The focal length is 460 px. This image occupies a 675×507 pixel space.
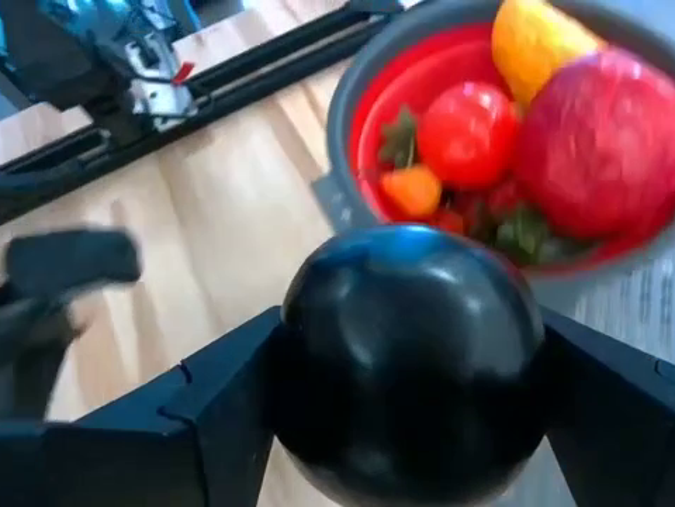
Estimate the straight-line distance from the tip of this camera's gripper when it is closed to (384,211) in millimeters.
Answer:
145

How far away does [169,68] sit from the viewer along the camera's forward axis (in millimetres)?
616

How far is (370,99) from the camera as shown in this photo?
0.28 m

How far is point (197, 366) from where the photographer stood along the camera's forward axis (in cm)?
7.6

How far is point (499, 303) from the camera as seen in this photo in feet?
0.25

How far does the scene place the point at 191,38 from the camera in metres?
0.67

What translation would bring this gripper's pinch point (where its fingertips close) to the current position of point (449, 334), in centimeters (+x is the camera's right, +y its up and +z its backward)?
(0.0, 0.5, 3.4)

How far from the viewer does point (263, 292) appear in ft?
1.51

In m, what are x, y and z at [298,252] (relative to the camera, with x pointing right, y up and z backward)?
(-0.038, 0.001, -0.473)

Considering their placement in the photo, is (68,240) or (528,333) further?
(68,240)

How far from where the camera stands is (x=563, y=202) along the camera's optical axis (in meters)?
0.19

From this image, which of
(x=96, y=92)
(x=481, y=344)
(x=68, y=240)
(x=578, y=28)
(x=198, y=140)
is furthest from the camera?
(x=198, y=140)

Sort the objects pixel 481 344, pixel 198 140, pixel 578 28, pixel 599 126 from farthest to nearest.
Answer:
pixel 198 140, pixel 578 28, pixel 599 126, pixel 481 344

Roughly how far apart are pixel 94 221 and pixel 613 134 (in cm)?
53.6

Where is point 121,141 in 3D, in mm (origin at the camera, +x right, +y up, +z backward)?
(-256, 133, -562)

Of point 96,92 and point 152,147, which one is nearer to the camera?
point 96,92

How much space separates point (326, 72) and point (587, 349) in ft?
1.88

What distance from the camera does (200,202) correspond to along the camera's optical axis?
529mm

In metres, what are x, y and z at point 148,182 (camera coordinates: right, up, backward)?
(-0.223, 0.084, -0.558)

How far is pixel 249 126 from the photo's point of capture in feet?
1.87

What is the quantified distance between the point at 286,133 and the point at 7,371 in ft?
1.32

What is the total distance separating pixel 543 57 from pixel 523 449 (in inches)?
9.34

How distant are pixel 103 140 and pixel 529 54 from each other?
51.7 cm

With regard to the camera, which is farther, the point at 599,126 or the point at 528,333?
the point at 599,126

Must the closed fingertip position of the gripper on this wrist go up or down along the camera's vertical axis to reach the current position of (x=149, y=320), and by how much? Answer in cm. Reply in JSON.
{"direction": "down", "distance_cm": 4.9}

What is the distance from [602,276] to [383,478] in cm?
15.5

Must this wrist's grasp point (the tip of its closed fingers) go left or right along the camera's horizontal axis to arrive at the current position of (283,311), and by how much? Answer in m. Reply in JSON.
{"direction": "left", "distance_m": 0.030}
